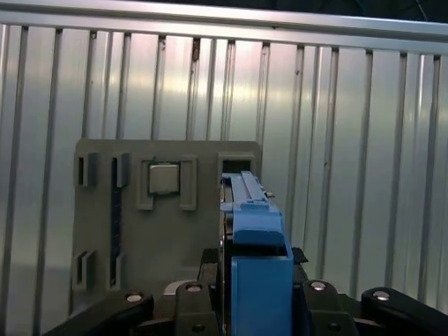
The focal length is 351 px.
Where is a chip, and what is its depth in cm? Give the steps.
Pixel: (162, 177)
Endpoints: (163, 163), (163, 194)
Size in the image = 194 - 163 = 31 px
Actual size: about 3.4 cm
Depth = focal length * actual size / size in the image = 351 * 3.4 / 31 = 38.5 cm
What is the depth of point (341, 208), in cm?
39.9
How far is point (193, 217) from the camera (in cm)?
38.9
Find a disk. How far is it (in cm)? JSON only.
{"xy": [255, 266], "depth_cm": 11.8}
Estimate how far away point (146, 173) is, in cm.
38.2
